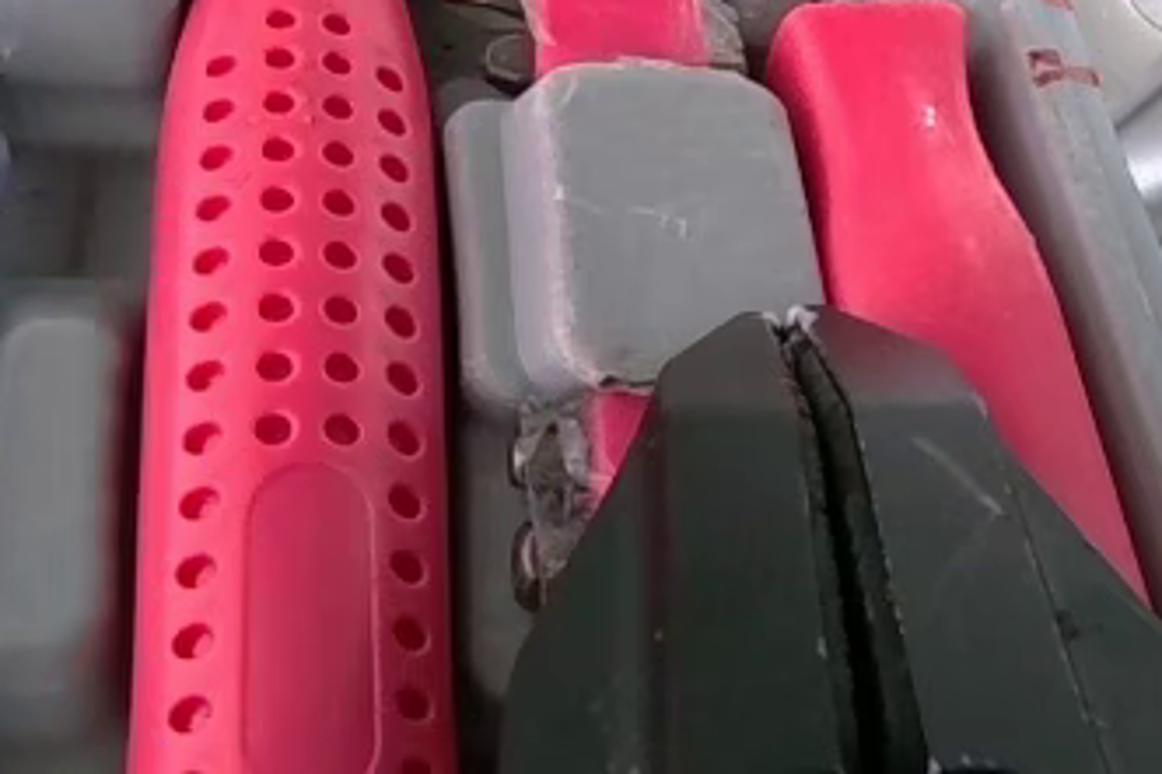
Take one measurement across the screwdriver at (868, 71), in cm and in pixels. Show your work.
Physical size ≈ 1.8 cm
Opposite edges: (782, 99), (965, 40)
Size in the image = √((965 - 782)² + (99 - 40)²) = 192 px
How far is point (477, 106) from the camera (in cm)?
11.5
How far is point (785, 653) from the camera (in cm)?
6.2
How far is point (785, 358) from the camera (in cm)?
9.4
